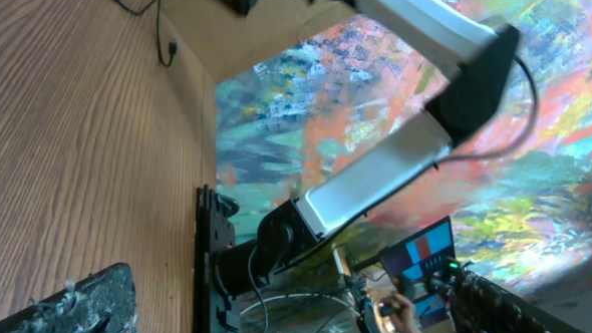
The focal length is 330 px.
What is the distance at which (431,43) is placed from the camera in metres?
0.41

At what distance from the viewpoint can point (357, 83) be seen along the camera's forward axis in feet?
3.19

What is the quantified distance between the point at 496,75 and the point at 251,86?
25.91 inches

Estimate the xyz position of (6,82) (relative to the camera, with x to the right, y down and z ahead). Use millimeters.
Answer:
(-260, -75, 291)

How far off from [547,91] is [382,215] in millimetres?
806

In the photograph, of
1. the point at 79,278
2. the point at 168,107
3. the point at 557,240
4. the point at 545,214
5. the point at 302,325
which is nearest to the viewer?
the point at 79,278

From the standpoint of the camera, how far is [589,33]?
988mm

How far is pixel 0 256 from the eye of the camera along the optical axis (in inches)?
9.12

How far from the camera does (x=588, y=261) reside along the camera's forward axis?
2283mm

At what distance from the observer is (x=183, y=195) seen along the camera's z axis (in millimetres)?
489

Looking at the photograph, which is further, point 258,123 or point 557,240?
point 557,240

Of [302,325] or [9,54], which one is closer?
[9,54]

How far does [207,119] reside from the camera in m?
0.69

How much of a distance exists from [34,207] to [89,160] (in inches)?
3.35

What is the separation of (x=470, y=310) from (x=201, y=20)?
79.3 centimetres

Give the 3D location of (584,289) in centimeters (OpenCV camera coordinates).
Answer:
(233.5, 99.5, 260.5)

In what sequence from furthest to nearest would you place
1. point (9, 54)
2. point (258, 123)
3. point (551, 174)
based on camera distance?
point (551, 174)
point (258, 123)
point (9, 54)

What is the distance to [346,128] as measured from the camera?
3.619 ft

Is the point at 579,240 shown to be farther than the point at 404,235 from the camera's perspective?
Yes

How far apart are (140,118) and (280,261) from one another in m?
0.28

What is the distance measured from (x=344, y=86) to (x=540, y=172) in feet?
3.88

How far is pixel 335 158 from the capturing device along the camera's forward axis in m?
1.20

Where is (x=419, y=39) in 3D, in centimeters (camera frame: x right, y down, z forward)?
(15.9, -16.3, 41.6)
